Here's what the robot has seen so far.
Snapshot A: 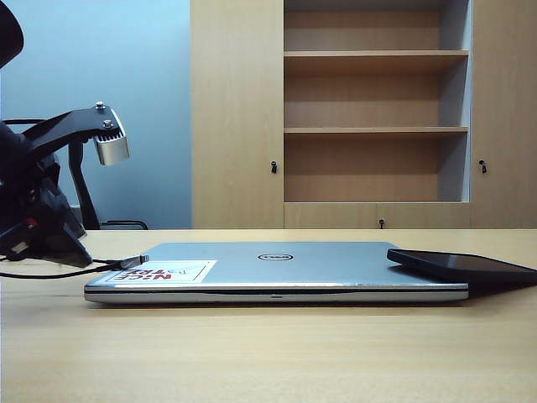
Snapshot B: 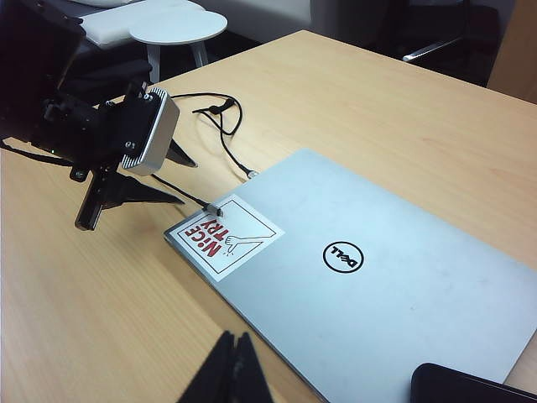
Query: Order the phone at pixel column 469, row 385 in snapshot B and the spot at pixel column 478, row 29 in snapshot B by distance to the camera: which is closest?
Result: the phone at pixel column 469, row 385 in snapshot B
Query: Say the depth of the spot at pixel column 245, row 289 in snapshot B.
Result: about 35.7 cm
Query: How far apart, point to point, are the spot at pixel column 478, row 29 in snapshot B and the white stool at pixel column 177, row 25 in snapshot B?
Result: about 149.2 cm
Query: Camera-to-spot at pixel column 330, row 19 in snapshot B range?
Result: about 201.0 cm
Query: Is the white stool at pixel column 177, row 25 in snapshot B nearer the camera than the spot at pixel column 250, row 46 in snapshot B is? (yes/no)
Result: yes
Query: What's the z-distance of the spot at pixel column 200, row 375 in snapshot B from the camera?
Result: about 8.2 cm
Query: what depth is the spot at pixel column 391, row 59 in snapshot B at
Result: about 79.1 cm
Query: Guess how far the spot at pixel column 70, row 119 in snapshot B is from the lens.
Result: about 34.4 cm
